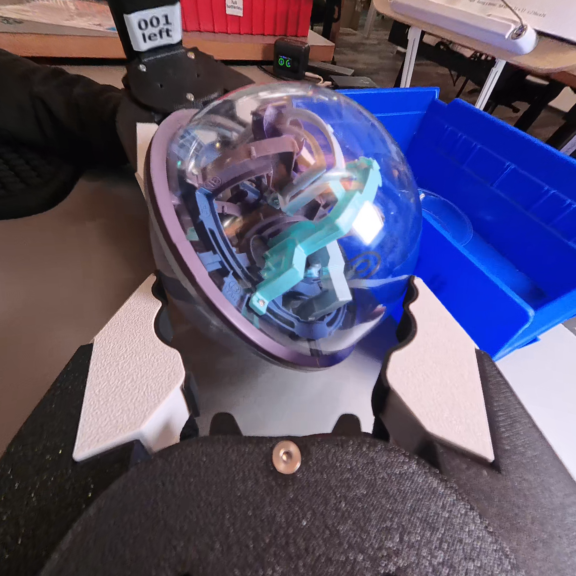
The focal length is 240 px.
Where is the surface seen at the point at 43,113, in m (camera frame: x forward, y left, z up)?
(0.253, 0.256, 0.182)

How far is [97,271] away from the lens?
22.1 cm

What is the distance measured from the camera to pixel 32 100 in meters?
0.25

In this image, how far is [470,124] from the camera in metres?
0.29

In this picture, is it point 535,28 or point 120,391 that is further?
point 535,28

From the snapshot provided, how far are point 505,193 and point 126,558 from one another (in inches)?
15.42

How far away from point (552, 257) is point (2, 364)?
492 mm

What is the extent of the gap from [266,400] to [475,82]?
6.480ft

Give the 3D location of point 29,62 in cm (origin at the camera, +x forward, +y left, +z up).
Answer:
(25.1, 26.9, 23.4)

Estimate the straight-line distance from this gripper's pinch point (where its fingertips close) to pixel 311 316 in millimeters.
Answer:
56

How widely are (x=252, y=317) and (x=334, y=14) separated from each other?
4.00 m

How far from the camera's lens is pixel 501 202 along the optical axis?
281 millimetres

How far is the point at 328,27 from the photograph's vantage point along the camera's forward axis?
2573 mm

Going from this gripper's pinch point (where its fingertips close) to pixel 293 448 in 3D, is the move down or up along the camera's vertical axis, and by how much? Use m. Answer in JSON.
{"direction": "down", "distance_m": 0.049}

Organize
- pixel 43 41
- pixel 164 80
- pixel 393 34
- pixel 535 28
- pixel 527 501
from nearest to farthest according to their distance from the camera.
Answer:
1. pixel 527 501
2. pixel 164 80
3. pixel 535 28
4. pixel 43 41
5. pixel 393 34

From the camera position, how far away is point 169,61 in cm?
19.1

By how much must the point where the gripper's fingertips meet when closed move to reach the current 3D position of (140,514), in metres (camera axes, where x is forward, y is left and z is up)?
(-0.111, 0.026, -0.054)

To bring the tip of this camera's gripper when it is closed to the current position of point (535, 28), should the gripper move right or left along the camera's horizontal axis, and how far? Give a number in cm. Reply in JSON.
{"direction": "right", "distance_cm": 25.5}

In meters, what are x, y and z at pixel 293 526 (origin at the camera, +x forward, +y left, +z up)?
(0.041, -0.001, -0.040)

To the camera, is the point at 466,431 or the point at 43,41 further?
the point at 43,41

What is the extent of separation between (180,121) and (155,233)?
0.06m

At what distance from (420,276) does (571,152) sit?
10.85 inches

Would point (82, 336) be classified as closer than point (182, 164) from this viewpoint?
No

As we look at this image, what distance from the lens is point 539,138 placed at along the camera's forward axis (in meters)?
2.30

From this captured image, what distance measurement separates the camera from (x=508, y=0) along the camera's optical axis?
26.2 centimetres

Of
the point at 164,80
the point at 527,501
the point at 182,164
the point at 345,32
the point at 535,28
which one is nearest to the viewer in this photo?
the point at 527,501

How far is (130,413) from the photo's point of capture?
0.199 feet
